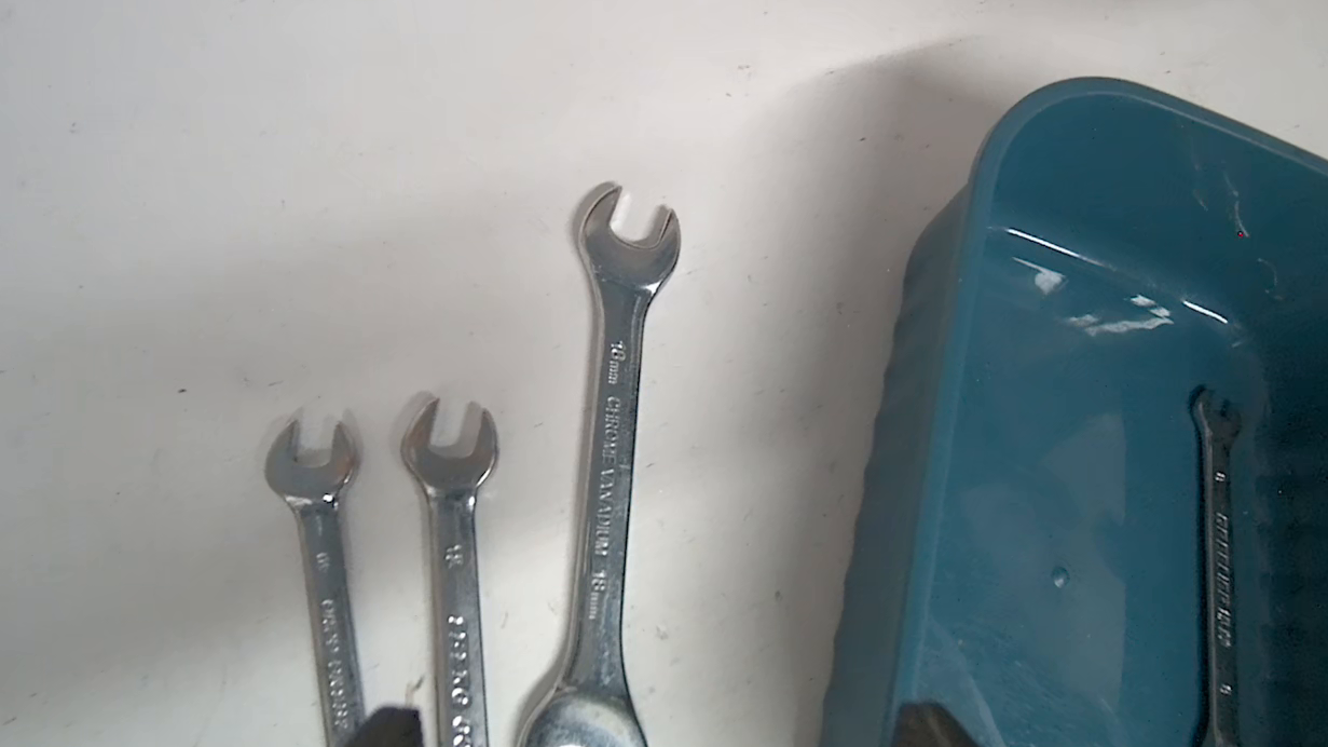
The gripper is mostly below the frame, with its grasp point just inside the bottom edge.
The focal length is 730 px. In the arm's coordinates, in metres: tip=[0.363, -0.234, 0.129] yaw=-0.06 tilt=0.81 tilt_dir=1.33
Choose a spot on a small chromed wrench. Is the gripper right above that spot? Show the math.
Small chromed wrench: pixel (583, 724)
Spot straight below the gripper: (588, 654)
Error right in the picture ≈ -0.001 m
Error up in the picture ≈ -0.016 m
Picture right, in the arm's axes = (cos(yaw), sin(yaw)) = (cos(-0.06), sin(-0.06)) = (0.998, -0.060)
Picture up, in the arm's axes = (-sin(yaw), cos(yaw)) = (0.060, 0.998)
Move = error right × picture right + error up × picture up = -0.001 × (0.998, -0.060) + (-0.016) × (0.060, 0.998) = (-0.002, -0.016) m
Goal = tip + move = (0.363, -0.234) + (-0.002, -0.016) = (0.361, -0.250) m
Length of the move = √((-0.002)² + (-0.016)²) = 0.016 m
Lined up (within 0.02 m)? 0.016 < 0.02, so yes
